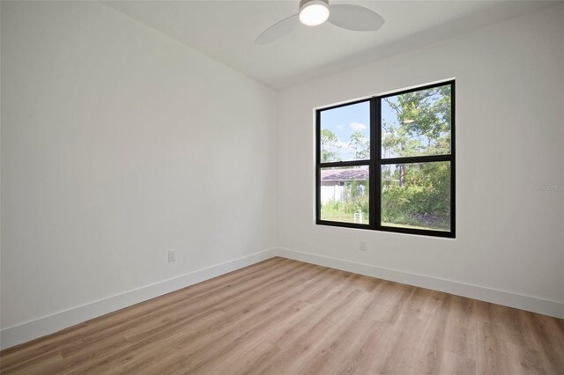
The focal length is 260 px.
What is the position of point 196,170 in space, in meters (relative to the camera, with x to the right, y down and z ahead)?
(-1.02, -0.21, 3.06)

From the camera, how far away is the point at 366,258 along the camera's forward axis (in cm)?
335

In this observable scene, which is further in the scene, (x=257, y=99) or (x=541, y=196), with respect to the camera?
(x=257, y=99)

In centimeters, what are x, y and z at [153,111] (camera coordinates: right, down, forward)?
(-133, -79, 266)

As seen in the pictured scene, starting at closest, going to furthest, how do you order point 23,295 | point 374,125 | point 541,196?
point 23,295
point 541,196
point 374,125

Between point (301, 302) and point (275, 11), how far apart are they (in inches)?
109

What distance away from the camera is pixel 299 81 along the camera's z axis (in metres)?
3.92

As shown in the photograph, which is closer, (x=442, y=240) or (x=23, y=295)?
(x=23, y=295)

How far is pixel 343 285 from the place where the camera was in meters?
2.97

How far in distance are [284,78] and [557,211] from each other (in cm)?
339

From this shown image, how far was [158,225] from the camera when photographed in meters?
2.69

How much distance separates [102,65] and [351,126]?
2933mm

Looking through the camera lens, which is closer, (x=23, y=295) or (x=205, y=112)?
(x=23, y=295)

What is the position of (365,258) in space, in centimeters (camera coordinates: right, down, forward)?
(109, 93, 336)

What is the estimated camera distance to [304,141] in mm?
3980

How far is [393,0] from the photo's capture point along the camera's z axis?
7.27 ft

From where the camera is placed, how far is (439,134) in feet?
9.62

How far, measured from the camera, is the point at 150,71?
263 centimetres

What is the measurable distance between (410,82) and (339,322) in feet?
8.96

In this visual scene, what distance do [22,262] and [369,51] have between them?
3.82m

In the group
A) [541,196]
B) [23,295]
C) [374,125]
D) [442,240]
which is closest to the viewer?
[23,295]

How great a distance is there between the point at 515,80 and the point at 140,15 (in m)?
3.61

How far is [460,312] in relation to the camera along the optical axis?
2.34 metres
